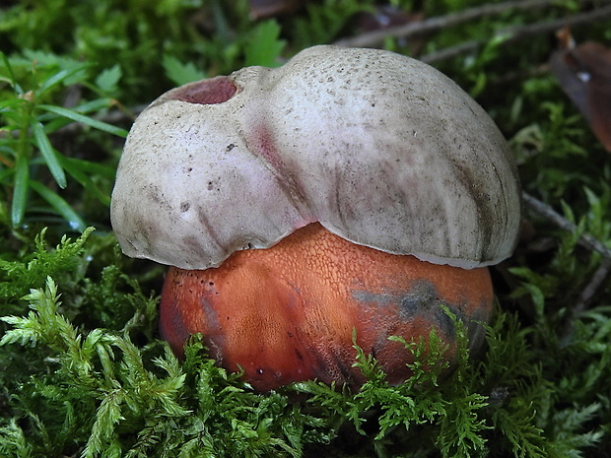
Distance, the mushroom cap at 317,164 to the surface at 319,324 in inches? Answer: 1.7 in.
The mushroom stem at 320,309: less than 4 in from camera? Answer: Nope.
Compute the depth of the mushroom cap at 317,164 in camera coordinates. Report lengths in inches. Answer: 8.4 in.
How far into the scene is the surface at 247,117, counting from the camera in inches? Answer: 8.8 in.
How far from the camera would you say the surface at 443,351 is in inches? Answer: 9.0 in.
